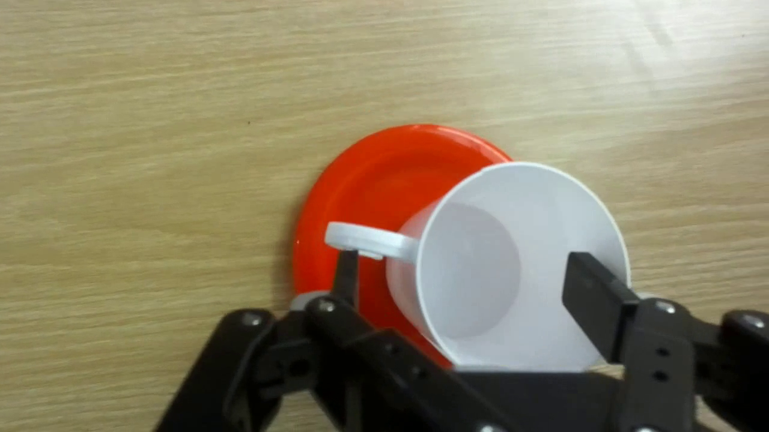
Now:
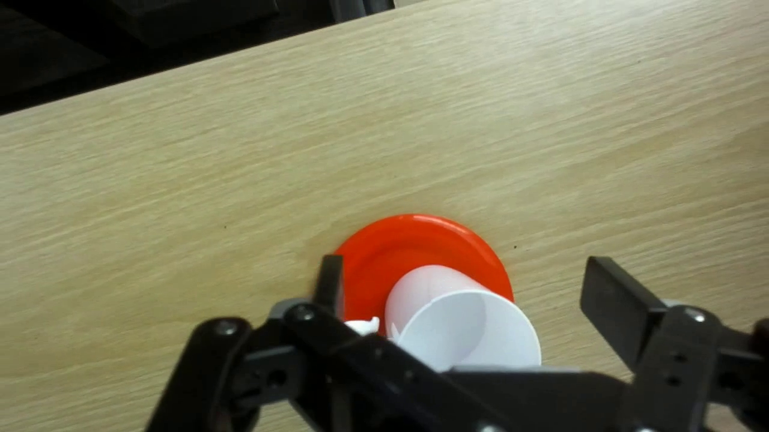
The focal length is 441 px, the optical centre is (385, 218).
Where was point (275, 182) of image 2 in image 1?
[321, 82]
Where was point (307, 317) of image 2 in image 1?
on the gripper
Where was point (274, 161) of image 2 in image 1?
[325, 58]
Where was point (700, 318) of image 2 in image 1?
on the gripper
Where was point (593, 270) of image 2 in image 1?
on the gripper
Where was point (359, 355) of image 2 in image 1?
on the gripper
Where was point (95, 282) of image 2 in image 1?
[65, 159]
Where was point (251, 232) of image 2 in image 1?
[279, 135]
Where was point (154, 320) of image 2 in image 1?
[127, 223]
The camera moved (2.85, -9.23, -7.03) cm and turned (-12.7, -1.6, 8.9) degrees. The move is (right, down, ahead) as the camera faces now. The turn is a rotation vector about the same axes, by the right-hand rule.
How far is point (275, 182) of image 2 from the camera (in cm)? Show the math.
Match in image 1: (321, 82)
Lens distortion: small
Corrected for the turn = (321, 82) rotated by (12.7, 1.6, -8.9) degrees = (298, -21)
Shift in y = -21 − 182 = -203 px
Pixels from centre = -21 − 218 = -239 px
Depth = (focal length × move down − pixels from centre × move ahead) ÷ shift = (441 × (-9.23) − (-239) × (-7.03)) ÷ (-203) = (-4070.43 − 1680.17) ÷ (-203) = -5750.6 ÷ (-203) = 28.3 cm
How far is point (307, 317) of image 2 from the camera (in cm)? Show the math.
Match in image 1: it moves with the camera, so can't triangulate
Depth by eye ≈ 11.3 cm
